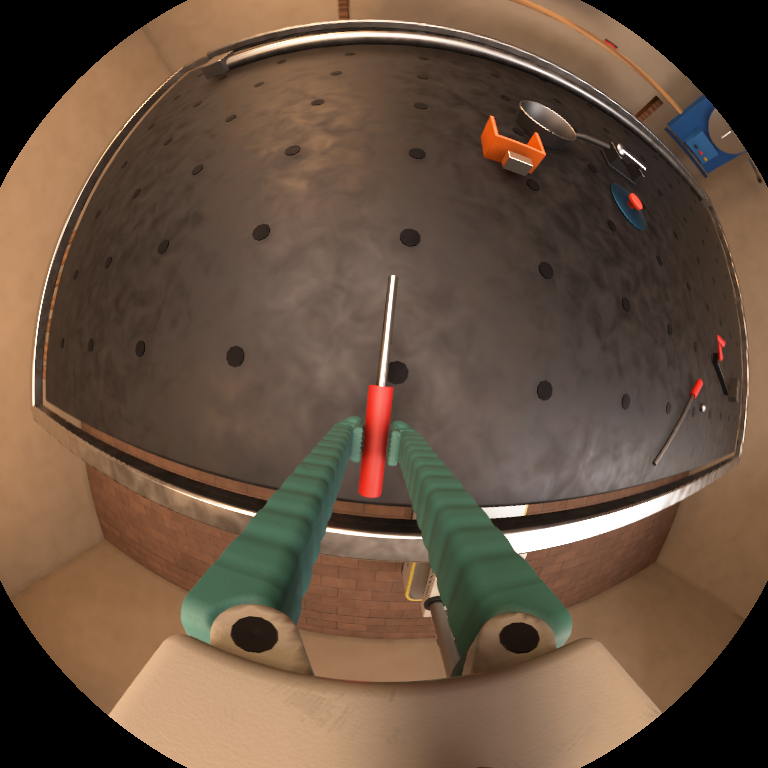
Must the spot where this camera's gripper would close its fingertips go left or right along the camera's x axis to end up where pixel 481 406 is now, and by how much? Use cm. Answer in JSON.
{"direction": "right", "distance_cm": 16.5}

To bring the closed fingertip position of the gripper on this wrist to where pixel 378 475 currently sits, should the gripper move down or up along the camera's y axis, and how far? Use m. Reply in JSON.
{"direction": "down", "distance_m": 0.040}

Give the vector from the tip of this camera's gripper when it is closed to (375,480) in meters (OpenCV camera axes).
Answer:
(0.000, 0.046, -0.013)

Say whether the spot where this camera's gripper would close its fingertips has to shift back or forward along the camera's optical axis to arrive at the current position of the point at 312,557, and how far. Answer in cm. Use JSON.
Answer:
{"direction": "back", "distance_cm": 20.8}

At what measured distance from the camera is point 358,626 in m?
1.263

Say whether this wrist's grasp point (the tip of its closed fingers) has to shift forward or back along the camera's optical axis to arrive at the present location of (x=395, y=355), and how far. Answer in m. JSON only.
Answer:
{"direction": "forward", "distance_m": 0.091}

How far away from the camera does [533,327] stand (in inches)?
15.51

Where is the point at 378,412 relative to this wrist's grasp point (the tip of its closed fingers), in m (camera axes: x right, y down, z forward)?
(0.004, -0.034, -0.015)

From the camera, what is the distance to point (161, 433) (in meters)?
0.375

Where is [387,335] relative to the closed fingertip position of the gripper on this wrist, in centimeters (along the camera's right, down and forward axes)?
(1.4, -11.9, -0.9)

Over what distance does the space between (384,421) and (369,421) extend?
0.017m

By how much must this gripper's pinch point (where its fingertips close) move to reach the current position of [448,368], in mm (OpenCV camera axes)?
(109, -88, 94)

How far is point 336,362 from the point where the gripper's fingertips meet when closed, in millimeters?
145

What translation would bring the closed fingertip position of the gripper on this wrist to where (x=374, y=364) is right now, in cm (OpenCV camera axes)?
(-0.4, -9.4, 9.0)

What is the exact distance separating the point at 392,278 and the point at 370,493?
0.823ft

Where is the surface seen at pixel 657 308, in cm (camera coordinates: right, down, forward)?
(75.6, -20.9, 40.8)

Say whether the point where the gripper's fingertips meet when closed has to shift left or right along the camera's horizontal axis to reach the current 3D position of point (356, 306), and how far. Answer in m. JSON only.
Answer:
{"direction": "left", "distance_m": 0.032}

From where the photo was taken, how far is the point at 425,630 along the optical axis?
1281 millimetres

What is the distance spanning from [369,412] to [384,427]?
0.077 feet

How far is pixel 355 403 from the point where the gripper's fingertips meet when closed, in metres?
0.102
